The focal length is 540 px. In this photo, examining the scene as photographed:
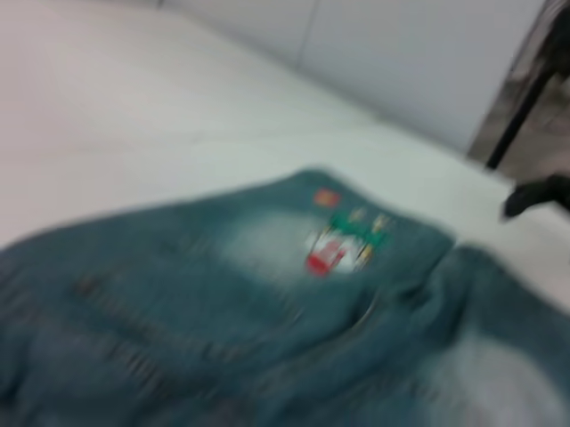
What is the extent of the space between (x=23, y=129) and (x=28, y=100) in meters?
0.072

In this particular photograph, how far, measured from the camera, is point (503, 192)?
2.663ft

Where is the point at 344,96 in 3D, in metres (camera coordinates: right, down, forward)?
(0.128, -0.237, 1.069)

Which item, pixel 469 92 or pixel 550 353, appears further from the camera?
pixel 469 92

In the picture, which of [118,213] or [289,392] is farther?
[118,213]

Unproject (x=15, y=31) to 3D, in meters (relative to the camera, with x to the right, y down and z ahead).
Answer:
(-0.360, -0.254, 0.749)

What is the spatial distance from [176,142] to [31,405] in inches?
15.05

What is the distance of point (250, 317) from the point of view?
0.364 metres

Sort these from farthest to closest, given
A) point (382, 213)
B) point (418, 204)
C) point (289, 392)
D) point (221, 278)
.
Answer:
point (418, 204) → point (382, 213) → point (221, 278) → point (289, 392)

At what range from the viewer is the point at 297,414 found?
302mm

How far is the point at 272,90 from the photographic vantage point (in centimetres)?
92.5

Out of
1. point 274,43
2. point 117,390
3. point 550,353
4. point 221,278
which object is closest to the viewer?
point 117,390

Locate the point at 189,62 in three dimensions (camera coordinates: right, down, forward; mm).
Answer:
(-148, -255, 900)

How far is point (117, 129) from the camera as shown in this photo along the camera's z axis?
0.571 metres

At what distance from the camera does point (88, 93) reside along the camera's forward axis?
636 millimetres

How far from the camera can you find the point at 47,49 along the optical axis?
2.374 feet

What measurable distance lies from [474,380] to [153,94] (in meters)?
0.516

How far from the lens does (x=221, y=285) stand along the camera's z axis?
38.5cm

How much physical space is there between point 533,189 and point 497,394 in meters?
0.212

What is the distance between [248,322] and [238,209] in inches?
5.95

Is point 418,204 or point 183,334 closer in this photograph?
point 183,334

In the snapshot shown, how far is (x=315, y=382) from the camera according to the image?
1.060 feet

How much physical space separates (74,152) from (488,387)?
0.394 m
